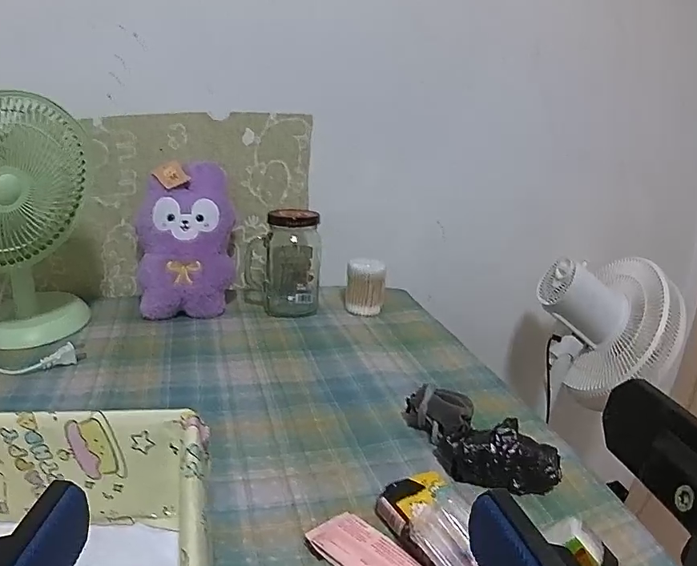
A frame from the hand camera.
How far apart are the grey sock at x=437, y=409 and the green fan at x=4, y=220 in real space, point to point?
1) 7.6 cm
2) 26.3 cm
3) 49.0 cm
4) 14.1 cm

3

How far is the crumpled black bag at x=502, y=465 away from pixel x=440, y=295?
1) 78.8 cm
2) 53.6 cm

2

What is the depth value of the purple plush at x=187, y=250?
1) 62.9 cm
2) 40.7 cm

1

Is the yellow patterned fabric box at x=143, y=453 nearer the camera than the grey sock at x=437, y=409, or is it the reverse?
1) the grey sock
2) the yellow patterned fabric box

2

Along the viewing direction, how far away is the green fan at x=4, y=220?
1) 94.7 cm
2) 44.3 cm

2

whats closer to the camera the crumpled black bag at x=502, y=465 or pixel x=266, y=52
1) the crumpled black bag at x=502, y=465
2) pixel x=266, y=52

1

